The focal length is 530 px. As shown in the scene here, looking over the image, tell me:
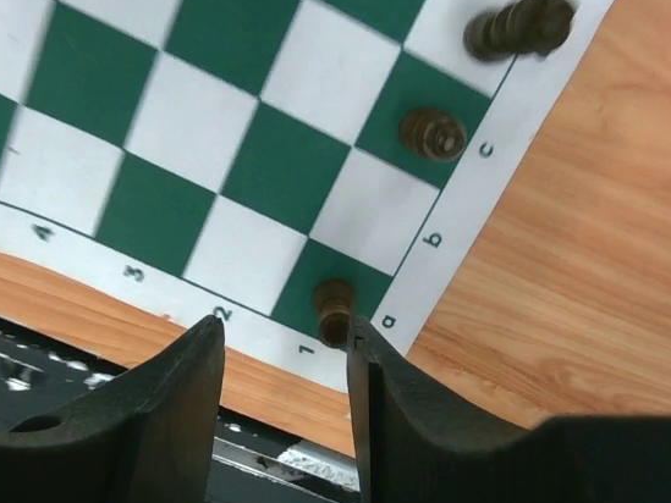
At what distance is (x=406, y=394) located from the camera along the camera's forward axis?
0.09 metres

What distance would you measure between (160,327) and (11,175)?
3.10 inches

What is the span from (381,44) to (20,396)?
202mm

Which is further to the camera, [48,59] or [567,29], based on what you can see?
[48,59]

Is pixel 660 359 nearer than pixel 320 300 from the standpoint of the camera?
No

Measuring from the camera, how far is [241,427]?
0.22 metres

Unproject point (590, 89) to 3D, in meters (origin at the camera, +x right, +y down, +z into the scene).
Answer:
(0.090, -0.057, 0.191)

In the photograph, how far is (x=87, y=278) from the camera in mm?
197

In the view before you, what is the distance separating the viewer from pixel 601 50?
18.7cm

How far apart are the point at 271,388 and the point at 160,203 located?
0.289ft

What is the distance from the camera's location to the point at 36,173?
0.606 feet

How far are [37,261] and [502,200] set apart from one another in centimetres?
17.8

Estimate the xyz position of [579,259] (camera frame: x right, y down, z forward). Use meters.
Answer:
(0.095, 0.003, 0.209)

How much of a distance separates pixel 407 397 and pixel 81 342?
0.545 ft

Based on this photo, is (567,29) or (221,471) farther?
(221,471)

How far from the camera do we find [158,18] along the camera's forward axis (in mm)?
173

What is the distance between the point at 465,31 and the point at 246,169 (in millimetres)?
89

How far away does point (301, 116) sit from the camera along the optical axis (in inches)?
7.31

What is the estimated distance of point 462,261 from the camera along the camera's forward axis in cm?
20.6

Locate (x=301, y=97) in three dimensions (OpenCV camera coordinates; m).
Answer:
(-0.012, -0.054, 0.184)

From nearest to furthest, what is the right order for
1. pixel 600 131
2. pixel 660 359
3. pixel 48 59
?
pixel 48 59, pixel 600 131, pixel 660 359

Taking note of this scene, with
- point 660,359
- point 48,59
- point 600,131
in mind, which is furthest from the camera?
point 660,359

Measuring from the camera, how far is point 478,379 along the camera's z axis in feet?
0.73
